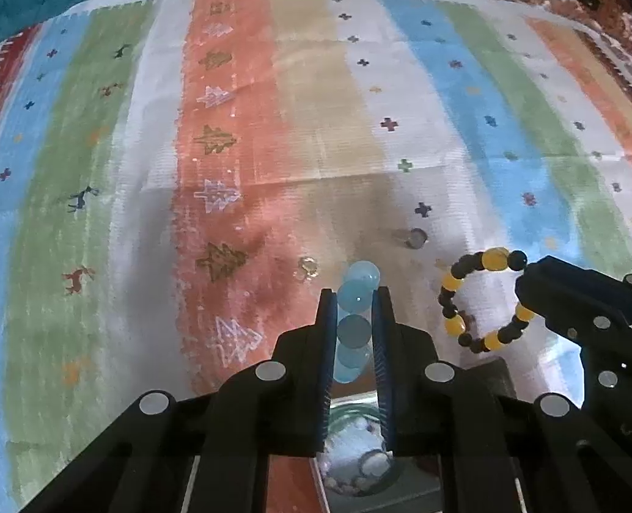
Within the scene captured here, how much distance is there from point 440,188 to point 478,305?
0.13 m

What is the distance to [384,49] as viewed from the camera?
459mm

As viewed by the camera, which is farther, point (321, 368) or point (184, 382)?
point (184, 382)

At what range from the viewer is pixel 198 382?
0.26 meters

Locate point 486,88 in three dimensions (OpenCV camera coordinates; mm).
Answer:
(237, -233, 449)

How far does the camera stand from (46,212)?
0.31 m

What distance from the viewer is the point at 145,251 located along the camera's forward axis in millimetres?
303

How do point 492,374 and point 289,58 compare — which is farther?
point 289,58

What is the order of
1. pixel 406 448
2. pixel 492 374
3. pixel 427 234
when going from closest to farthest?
pixel 406 448
pixel 492 374
pixel 427 234

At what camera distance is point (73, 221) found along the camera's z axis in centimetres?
30.6

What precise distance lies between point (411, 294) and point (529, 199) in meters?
0.19

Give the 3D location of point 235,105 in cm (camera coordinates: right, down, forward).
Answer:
(-9.3, -16.4, 38.6)

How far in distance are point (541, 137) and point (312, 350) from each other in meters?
0.48

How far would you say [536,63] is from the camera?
0.51 m

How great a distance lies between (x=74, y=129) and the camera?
0.35m

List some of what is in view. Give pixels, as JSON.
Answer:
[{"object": "silver ring", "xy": [415, 239]}, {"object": "clear ring", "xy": [308, 269]}, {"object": "light blue bead bracelet", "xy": [360, 282]}]

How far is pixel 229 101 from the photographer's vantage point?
15.28 inches

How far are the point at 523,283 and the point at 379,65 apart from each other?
15.50 inches
